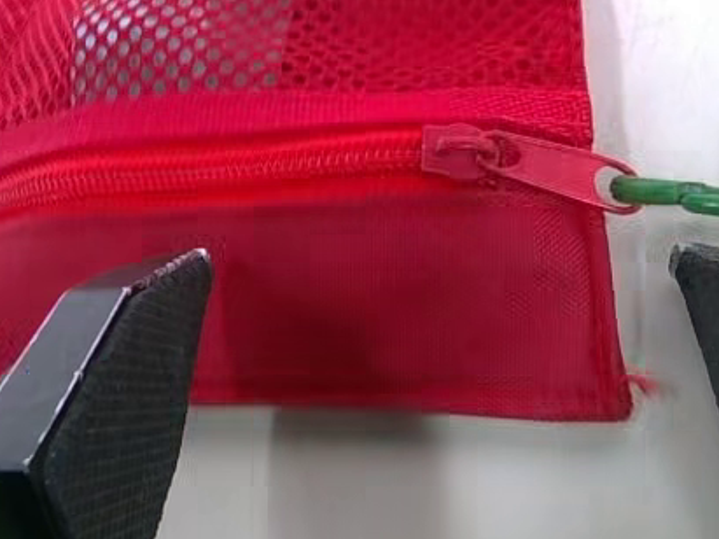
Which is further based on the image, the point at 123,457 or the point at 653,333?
the point at 653,333

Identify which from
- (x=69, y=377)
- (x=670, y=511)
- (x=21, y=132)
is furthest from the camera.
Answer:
(x=21, y=132)

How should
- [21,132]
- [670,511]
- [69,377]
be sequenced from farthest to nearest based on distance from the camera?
[21,132] > [670,511] > [69,377]

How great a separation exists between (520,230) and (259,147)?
0.042 m

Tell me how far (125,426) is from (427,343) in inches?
1.73

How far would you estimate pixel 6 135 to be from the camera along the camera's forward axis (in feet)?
0.415

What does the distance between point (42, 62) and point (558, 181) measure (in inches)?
3.99

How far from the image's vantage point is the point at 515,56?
0.364 ft

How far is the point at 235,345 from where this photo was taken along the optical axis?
10.7cm

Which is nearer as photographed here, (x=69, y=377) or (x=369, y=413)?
(x=69, y=377)

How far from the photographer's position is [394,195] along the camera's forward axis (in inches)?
4.00

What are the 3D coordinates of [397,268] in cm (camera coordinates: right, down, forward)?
(0.6, 0.0, 10.1)

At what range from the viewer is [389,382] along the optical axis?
99 mm

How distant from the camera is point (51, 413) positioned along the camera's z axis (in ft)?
0.198

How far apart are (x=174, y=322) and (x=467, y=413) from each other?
0.137ft

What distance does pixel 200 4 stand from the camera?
0.121 meters

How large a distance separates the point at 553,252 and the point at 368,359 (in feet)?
0.100

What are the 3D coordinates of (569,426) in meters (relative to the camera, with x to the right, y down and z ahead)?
(0.029, 0.021, 0.094)

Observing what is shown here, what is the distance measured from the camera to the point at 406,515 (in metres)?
0.099

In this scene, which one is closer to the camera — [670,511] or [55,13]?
[670,511]

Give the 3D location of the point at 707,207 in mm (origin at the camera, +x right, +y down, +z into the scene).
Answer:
(47, -8, 91)

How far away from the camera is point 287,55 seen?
0.117 m

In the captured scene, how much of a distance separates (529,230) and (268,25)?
59 millimetres
